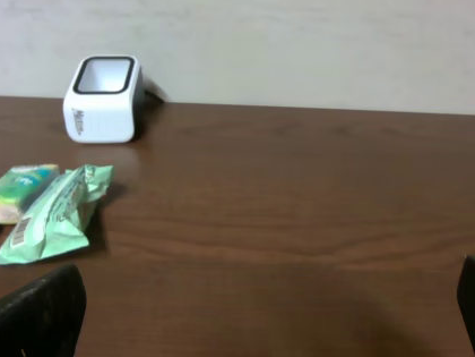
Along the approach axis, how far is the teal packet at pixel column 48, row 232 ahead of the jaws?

That'd be 174mm.

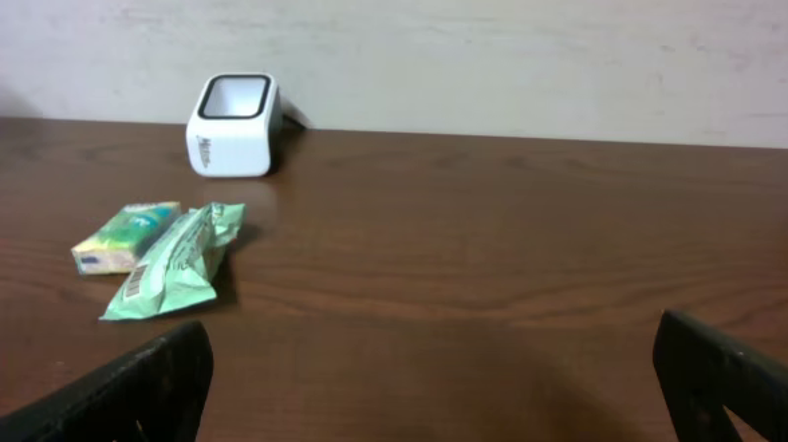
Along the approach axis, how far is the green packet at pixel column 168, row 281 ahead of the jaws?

That'd be 174mm.

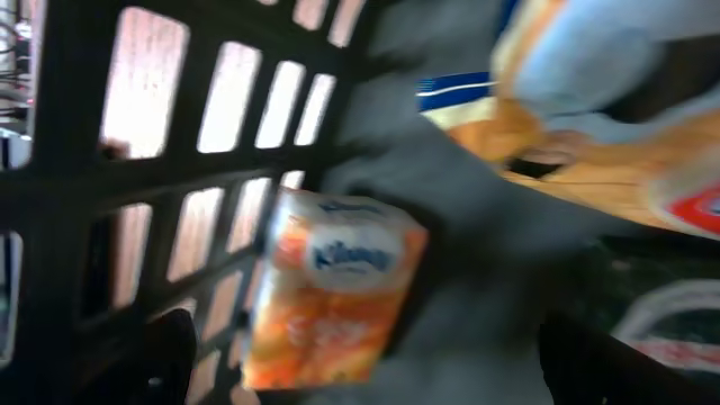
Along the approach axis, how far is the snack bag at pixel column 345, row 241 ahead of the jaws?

That'd be 30mm.

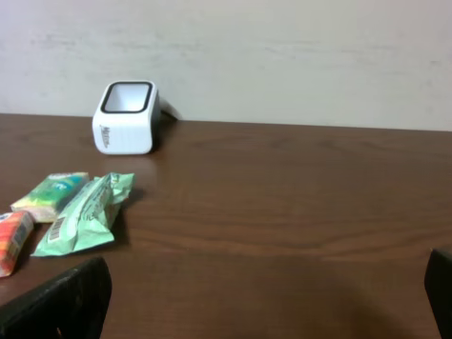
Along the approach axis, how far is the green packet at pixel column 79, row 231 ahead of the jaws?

That'd be 173mm.

